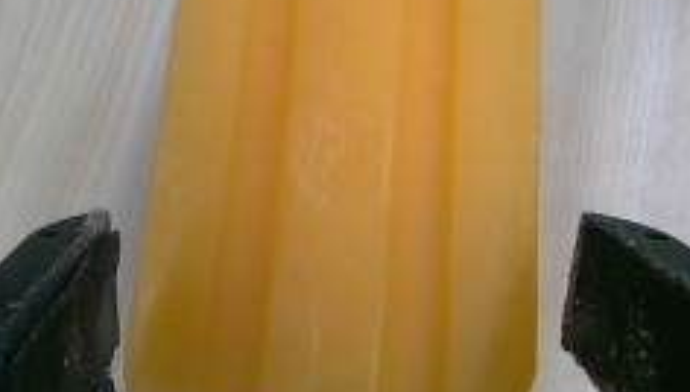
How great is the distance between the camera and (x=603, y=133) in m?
0.205

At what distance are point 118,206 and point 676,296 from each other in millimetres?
171

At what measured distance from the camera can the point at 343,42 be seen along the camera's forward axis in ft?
0.389

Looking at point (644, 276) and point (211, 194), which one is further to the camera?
point (211, 194)

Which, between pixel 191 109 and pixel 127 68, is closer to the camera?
pixel 191 109

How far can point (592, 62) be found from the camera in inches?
8.32

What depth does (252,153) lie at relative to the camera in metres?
0.116

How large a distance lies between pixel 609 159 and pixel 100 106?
168 mm

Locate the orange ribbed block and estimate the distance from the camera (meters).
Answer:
(346, 147), 0.114 meters

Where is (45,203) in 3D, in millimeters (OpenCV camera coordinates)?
(-102, 2, 207)

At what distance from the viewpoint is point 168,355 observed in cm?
10.8

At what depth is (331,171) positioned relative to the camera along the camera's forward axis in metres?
0.113

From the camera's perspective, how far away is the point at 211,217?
11.3cm

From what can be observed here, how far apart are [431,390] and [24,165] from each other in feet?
0.556

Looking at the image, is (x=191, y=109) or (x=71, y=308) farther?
(x=191, y=109)

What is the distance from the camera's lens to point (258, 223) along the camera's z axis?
4.44 inches

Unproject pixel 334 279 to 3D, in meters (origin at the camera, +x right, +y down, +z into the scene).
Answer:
(-0.002, 0.014, 0.109)
